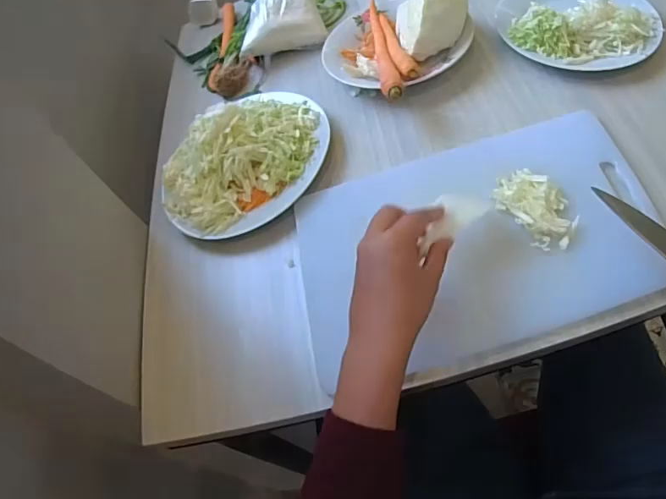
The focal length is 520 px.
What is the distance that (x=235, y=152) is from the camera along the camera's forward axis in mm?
575

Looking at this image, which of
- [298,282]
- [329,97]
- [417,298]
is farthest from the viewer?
[329,97]

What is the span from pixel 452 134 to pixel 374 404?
33.2cm

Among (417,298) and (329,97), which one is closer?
(417,298)

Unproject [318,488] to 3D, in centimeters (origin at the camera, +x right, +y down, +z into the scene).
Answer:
(-1.5, 18.8, 38.0)

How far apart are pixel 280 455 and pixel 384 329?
0.37 m

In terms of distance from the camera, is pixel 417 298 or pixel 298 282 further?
pixel 298 282

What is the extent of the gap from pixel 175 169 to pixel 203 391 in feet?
0.89

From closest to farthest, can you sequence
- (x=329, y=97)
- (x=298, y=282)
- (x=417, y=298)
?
(x=417, y=298), (x=298, y=282), (x=329, y=97)

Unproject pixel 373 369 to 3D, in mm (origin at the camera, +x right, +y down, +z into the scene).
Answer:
(29, 88, 375)

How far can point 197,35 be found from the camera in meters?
0.89

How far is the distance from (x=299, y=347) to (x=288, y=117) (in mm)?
288

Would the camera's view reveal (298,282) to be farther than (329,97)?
No

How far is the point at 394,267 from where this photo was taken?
1.266 feet

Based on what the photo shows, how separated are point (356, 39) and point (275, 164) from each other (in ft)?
0.81

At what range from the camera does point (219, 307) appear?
0.55 meters

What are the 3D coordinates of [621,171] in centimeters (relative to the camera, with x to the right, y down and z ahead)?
(28.8, -7.9, 46.3)

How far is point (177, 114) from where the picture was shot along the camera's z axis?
2.529 ft

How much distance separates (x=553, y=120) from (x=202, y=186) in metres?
0.41

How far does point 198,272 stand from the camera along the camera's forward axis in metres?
0.59

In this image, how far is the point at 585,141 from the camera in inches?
19.66

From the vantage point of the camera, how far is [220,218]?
57.7 cm

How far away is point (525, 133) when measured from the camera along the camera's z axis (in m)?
0.53
